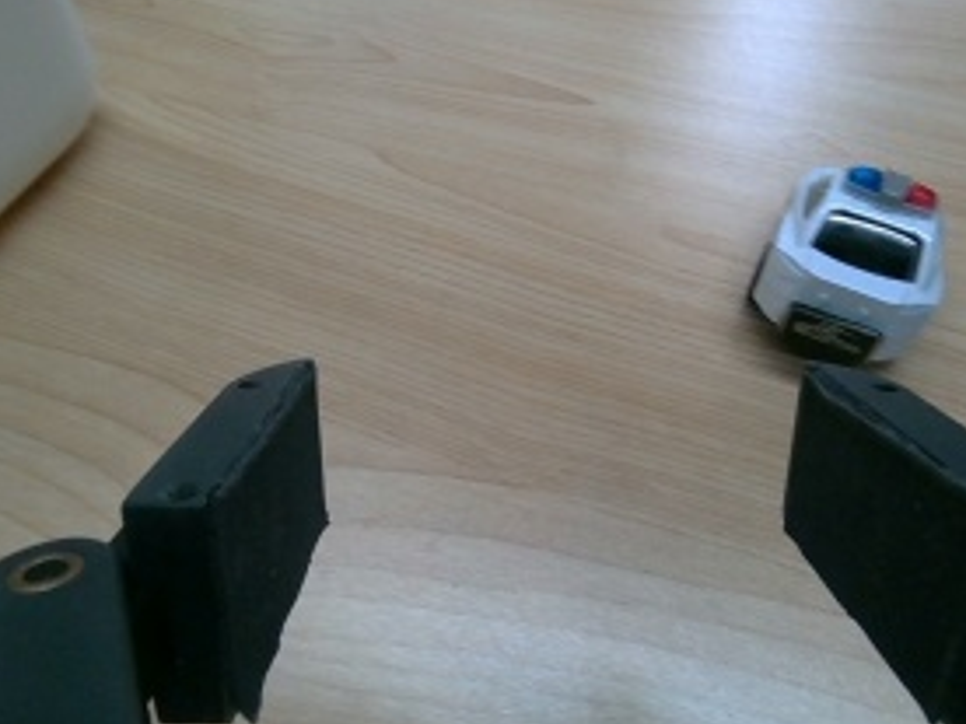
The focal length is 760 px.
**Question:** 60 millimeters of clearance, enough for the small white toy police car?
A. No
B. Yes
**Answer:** B

